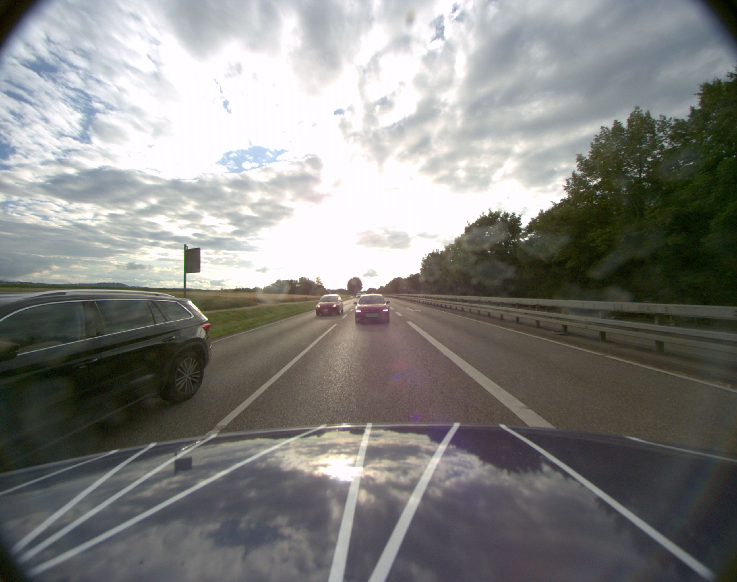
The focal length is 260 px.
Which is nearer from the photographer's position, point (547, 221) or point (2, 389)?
point (2, 389)

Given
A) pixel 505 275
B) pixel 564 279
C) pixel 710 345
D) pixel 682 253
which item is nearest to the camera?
pixel 710 345

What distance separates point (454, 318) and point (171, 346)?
13.5 metres

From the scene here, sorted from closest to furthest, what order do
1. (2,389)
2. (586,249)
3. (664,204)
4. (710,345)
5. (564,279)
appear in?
1. (2,389)
2. (710,345)
3. (664,204)
4. (586,249)
5. (564,279)

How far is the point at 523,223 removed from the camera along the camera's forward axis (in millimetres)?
37415

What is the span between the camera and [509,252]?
35308 mm

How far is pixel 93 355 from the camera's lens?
106 inches

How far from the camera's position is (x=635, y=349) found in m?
6.54

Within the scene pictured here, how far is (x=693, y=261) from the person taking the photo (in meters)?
14.2

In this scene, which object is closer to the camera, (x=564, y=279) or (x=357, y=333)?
(x=357, y=333)

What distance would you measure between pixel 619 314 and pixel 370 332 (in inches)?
291

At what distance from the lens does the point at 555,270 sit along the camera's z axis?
77.0ft

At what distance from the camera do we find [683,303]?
607 inches

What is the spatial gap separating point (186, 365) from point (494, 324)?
11.0 meters

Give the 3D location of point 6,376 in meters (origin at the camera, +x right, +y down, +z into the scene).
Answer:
(-2.70, 0.61, 1.92)

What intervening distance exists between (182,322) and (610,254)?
2520 centimetres

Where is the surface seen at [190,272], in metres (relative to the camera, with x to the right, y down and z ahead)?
(-7.36, -0.86, 10.61)

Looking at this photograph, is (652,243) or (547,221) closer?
(652,243)

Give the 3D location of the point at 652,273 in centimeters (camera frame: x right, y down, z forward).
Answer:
(1936, -138, 1774)

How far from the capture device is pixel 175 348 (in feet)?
11.9

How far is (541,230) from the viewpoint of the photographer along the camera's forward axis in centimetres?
1994

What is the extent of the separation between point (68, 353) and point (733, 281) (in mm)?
23912

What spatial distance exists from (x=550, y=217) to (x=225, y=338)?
22.7m
